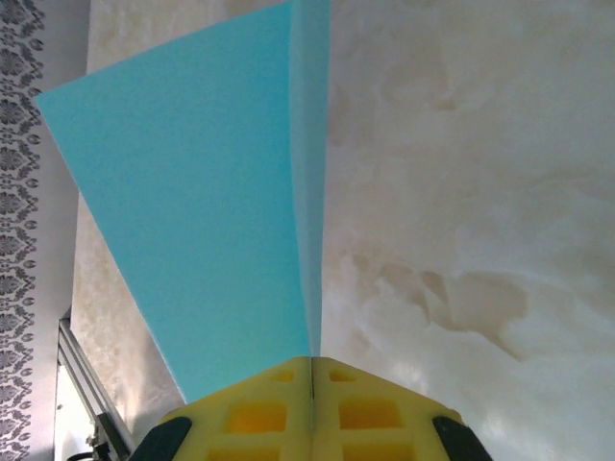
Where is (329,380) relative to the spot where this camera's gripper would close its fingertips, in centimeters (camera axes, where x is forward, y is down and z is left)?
(-1.6, -0.5, -0.4)

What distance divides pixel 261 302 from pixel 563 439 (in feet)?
0.36

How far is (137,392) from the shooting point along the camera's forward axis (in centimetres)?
37.2

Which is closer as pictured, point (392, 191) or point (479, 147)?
point (479, 147)

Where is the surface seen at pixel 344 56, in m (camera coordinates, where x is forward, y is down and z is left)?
(0.181, -0.086, -0.018)

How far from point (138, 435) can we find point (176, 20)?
1.262 feet

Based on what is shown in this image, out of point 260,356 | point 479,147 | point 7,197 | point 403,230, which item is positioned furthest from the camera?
point 7,197

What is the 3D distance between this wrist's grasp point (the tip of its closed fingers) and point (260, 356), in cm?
2.9

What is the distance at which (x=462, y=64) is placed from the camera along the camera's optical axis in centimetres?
14.2

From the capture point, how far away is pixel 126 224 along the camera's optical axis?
10.0 centimetres

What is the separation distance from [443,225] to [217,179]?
94 mm

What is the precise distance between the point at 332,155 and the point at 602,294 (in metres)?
0.12

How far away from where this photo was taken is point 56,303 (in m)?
0.57

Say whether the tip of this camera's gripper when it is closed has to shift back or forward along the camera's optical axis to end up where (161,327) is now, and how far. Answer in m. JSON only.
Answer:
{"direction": "forward", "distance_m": 0.021}

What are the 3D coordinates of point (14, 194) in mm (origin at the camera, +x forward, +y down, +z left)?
(501, -54, 393)

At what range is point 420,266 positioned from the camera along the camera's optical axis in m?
0.16

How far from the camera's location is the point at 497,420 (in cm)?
13.7

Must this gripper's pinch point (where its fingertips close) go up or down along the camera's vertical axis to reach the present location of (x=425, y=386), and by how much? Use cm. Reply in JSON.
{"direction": "down", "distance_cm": 2.8}

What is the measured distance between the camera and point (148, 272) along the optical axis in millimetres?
107

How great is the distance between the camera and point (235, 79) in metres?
0.09

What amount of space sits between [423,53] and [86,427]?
587 millimetres

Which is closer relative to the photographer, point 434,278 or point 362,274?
point 434,278

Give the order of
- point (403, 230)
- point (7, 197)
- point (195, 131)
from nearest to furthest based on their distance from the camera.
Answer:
point (195, 131) < point (403, 230) < point (7, 197)

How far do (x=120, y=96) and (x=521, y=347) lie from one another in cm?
14.4

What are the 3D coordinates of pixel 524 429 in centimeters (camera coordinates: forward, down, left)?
(13.0, 6.8, -7.5)

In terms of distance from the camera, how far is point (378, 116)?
169mm

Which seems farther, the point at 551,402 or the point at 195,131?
the point at 551,402
